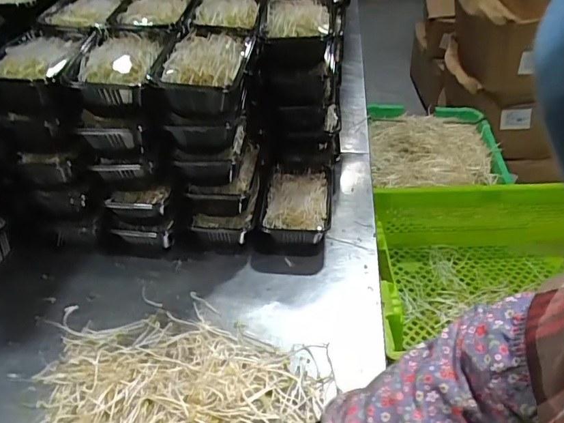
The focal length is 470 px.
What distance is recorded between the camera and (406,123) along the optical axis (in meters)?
1.551

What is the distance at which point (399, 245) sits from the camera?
44.96 inches

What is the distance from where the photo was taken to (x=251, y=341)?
69.9cm

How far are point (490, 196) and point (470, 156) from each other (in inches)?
16.62

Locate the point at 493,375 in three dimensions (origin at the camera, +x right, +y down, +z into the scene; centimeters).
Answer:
(17.7, 13.7, 39.0)

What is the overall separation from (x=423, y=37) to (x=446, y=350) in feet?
7.040

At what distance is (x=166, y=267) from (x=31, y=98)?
1.083 ft

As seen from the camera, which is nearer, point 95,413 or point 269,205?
point 95,413

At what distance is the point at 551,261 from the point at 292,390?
80.7 cm

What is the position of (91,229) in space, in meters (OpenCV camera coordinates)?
(-0.323, 0.031, 0.808)

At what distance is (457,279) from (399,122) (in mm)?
687

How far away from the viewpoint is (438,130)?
1501 mm

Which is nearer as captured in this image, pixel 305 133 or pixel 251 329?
pixel 251 329

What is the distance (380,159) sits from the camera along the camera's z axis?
4.898ft

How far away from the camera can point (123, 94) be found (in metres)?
0.649

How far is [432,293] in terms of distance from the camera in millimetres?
1053

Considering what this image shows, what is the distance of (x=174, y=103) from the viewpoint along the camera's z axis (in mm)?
647

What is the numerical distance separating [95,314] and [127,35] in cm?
43.2

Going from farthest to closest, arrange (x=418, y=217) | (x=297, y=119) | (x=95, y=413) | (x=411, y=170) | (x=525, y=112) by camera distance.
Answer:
(x=525, y=112)
(x=411, y=170)
(x=418, y=217)
(x=297, y=119)
(x=95, y=413)

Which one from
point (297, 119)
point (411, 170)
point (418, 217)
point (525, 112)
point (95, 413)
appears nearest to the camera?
point (95, 413)

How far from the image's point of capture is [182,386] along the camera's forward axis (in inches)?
24.84

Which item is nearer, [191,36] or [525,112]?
[191,36]

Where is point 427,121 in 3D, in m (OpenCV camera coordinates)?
(0.483, -0.299, 1.549)
